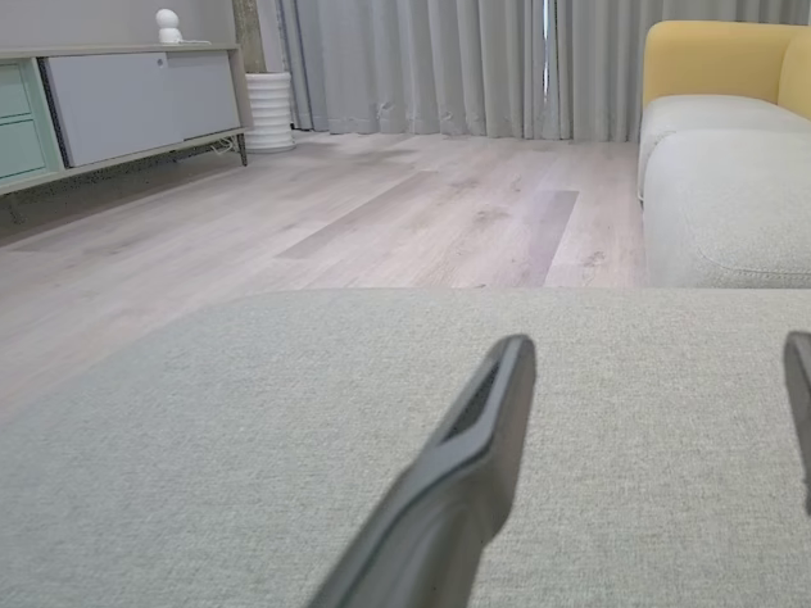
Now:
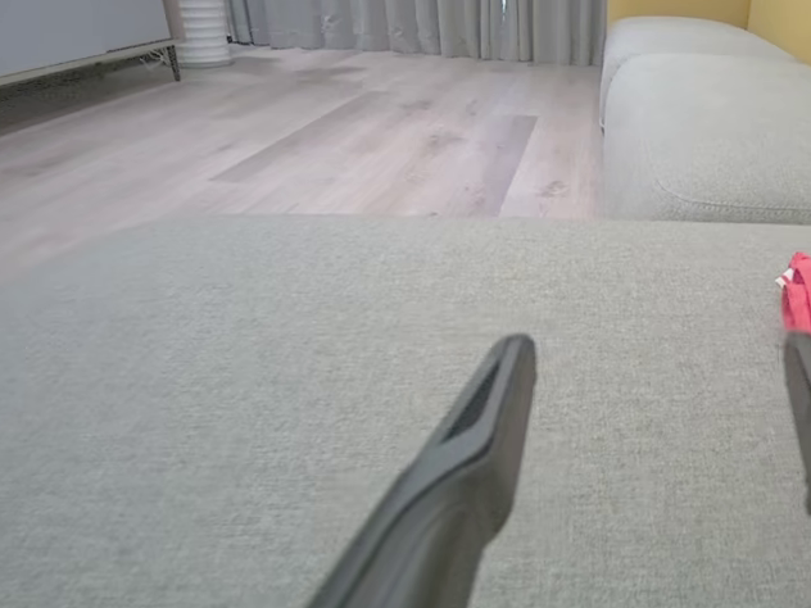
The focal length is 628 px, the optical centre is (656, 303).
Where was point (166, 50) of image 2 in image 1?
[235, 138]
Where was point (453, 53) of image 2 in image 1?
[498, 134]
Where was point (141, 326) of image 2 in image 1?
[254, 388]
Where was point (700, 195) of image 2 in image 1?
[741, 263]
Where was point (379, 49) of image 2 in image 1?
[429, 132]
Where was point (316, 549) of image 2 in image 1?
hidden
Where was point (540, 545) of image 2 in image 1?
[620, 578]
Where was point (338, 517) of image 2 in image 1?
hidden
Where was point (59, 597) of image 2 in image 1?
out of view
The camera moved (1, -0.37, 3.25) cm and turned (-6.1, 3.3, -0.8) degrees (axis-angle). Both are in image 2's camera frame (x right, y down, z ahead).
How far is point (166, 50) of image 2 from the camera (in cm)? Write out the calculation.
Same point in image 1: (235, 138)
Lens distortion: too large to triangulate
Depth ≈ 242.0 cm
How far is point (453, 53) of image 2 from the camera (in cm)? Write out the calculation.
Same point in image 1: (498, 134)
Lens distortion: small
With the camera's turn undone = (498, 134) rotated by (6.1, -3.3, 0.8) degrees = (455, 54)
Shift in x = 455 − 453 = 2 px, too small to triangulate
Depth ≈ 346.6 cm
